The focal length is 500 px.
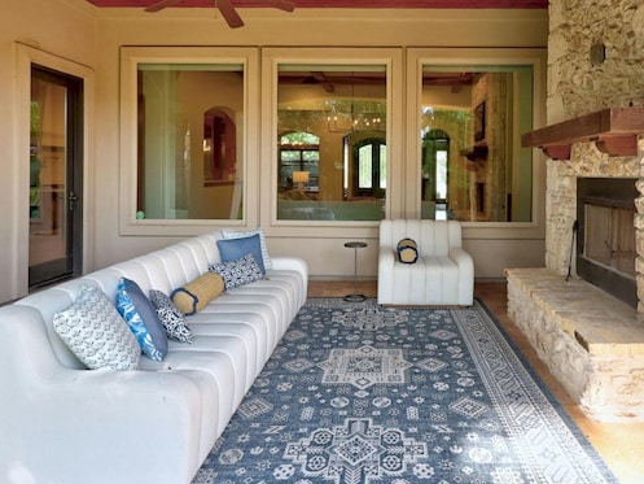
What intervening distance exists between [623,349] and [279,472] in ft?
6.01

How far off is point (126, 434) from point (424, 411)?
4.98 ft

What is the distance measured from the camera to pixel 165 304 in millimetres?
2832

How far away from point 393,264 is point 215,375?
9.35 ft

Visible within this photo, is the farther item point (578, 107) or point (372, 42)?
point (372, 42)

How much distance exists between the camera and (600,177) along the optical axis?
3435mm

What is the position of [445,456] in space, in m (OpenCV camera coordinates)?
(0.57, 0.98, 2.32)

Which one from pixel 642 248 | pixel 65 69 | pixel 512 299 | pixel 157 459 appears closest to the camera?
pixel 157 459

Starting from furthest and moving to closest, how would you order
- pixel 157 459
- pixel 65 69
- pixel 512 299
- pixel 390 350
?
pixel 65 69
pixel 512 299
pixel 390 350
pixel 157 459

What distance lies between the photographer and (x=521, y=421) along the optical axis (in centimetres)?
261

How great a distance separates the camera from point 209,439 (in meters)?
2.20

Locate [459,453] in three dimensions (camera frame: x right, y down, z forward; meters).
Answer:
(0.64, 0.97, 2.33)

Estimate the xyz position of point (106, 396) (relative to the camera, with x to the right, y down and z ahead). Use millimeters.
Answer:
(-805, 577, 1978)

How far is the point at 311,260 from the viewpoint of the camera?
20.8 ft

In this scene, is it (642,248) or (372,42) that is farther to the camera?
(372,42)

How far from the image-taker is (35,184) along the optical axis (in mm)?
5503

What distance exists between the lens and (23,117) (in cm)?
507

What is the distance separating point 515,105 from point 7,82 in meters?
5.48

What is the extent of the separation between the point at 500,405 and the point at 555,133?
1917mm

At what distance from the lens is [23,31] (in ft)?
16.7

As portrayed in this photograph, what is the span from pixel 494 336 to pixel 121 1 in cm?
558

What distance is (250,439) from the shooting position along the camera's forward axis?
8.21 ft

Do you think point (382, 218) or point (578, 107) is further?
point (382, 218)
